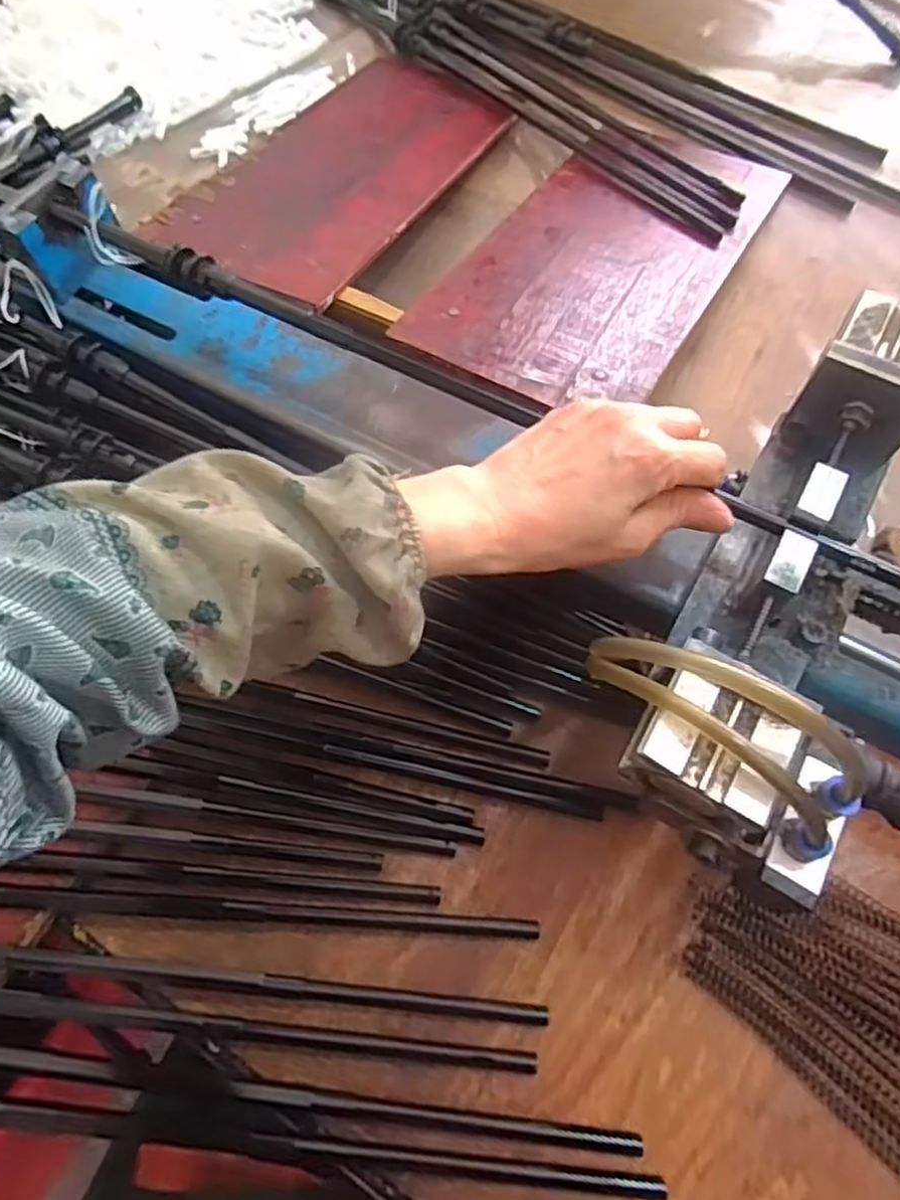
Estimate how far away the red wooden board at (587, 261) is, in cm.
56.1
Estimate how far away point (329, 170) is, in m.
0.616
